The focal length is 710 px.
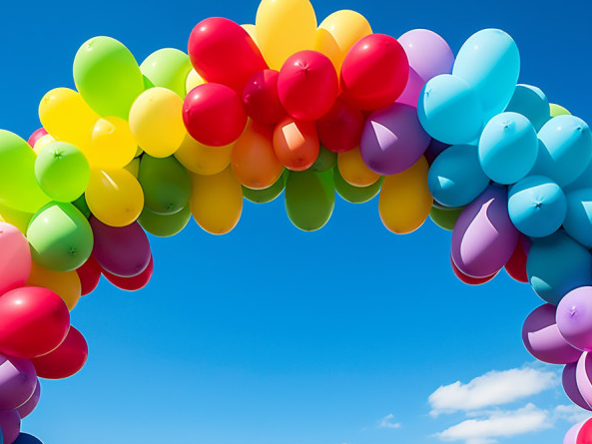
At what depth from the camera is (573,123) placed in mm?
3859

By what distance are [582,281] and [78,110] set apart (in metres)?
3.06

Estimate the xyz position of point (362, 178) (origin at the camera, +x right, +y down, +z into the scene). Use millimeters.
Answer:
(410, -269, 4336)

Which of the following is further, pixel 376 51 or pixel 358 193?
pixel 358 193

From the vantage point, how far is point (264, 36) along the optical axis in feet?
13.7

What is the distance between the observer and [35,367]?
401 cm

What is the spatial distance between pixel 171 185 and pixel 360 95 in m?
1.26

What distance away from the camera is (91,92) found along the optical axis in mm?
4131

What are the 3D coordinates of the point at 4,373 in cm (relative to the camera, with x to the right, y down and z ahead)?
(-150, 78, 365)

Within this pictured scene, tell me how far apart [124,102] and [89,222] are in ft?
2.46

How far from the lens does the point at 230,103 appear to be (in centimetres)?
404

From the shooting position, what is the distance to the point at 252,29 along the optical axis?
4.41m

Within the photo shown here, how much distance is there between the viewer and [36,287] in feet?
12.4

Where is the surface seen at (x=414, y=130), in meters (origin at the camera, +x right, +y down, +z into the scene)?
(0.69, -0.53, 4.11)

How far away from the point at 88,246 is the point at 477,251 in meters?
2.20

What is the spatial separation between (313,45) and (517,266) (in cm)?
182

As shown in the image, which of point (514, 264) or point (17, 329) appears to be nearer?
point (17, 329)

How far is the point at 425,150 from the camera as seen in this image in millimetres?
4286

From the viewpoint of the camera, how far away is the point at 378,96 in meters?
4.03

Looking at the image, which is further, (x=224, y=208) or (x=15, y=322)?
(x=224, y=208)

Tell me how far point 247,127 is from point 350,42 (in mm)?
806
